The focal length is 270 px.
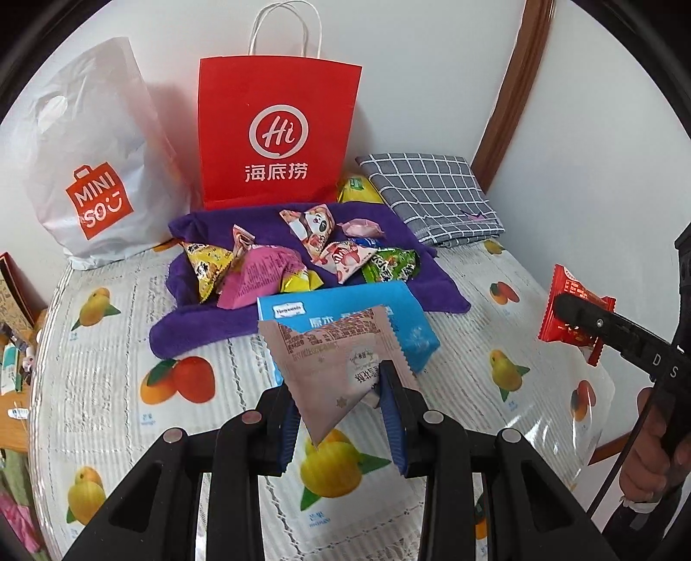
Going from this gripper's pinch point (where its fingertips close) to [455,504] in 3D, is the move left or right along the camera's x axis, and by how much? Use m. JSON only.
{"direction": "right", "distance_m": 0.026}

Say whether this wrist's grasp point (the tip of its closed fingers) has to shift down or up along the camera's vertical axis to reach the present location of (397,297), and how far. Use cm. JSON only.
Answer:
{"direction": "up", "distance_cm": 3.7}

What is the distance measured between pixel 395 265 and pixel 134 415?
34.1 centimetres

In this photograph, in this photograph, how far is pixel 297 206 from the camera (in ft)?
1.321

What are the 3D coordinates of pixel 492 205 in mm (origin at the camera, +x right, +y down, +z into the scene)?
(445, -276, 649)

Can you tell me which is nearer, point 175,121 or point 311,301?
point 311,301

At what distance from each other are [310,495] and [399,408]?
15.6 cm

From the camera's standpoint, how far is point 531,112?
422 millimetres

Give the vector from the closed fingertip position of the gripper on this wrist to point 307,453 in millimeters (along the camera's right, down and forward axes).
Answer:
(-27, 96, 67)

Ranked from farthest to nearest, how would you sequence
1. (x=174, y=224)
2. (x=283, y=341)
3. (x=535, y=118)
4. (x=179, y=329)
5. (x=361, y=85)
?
(x=535, y=118) > (x=361, y=85) > (x=174, y=224) > (x=179, y=329) > (x=283, y=341)

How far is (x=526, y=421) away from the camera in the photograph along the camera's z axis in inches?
9.40

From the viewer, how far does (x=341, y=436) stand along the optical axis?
0.702ft

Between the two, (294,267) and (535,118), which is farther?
(535,118)

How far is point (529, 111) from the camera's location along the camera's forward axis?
1.397 ft

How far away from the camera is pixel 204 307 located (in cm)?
24.0

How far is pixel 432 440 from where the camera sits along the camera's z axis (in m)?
0.068

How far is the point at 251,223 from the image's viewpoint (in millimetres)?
381

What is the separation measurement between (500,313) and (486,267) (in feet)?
0.401

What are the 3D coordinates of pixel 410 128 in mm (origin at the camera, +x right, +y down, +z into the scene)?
(156, -380, 486)

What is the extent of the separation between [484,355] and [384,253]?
189mm

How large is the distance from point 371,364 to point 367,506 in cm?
14.9

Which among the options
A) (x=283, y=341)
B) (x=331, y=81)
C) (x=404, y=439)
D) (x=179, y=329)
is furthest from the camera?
(x=331, y=81)

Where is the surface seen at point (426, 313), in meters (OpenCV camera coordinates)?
(0.113, 0.018, 0.336)

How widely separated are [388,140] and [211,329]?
0.509 metres

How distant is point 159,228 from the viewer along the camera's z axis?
1.029 ft

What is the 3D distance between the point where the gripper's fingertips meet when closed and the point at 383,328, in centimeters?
3.2

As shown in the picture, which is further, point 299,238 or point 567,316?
point 299,238
